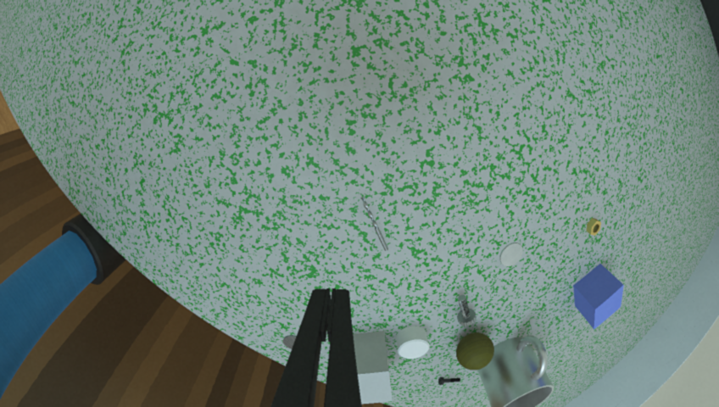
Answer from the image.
* **gripper-frame in-plane gripper move to the ball at x=475, y=351:** 128 millimeters right and 153 millimeters down
* **alignment offset from the gripper axis to the coin at x=289, y=341:** 63 millimeters left and 161 millimeters down
* **TCP correction for the bolt at x=465, y=313:** 113 millimeters right and 113 millimeters down
* **planar TCP move to the cylinder at x=412, y=342:** 62 millimeters right and 139 millimeters down
* **remaining stroke from the fingertips to the coin at x=511, y=254:** 110 millimeters
* **lateral and vertical gripper move to the block at x=372, y=367:** 23 millimeters right and 146 millimeters down
* **end effector lateral offset to the nut at x=593, y=226:** 254 millimeters right
* **the drill bit at x=375, y=225 side relative to gripper (left/right):** right
